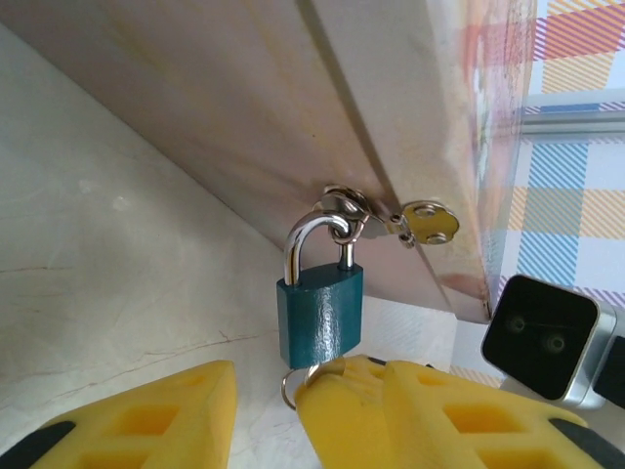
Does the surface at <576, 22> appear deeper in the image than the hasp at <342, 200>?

yep

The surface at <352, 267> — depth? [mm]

Its depth is about 110 mm.

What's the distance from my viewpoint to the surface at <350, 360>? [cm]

13.5 cm from the camera.

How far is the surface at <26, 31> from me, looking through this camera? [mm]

Around 77 mm.

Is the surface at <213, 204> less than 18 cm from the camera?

yep

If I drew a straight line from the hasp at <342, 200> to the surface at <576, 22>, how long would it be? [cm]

Best guess: 61.2 cm.

